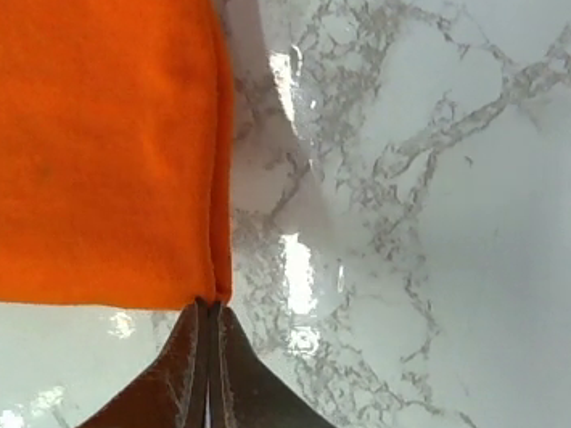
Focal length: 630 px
camera range to the surface at (380, 103) (centimeters)	16
depth of the surface at (472, 248) (centimeters)	16
the surface at (8, 306) depth (from camera) (centimeters)	23
viewer distance to the surface at (372, 119) (centimeters)	16
Euclidean the surface at (372, 119)–the surface at (472, 248) (centimeters)	4
the surface at (63, 139) / the surface at (8, 306) distance (centimeters)	9
depth to the surface at (63, 139) (centimeters)	17
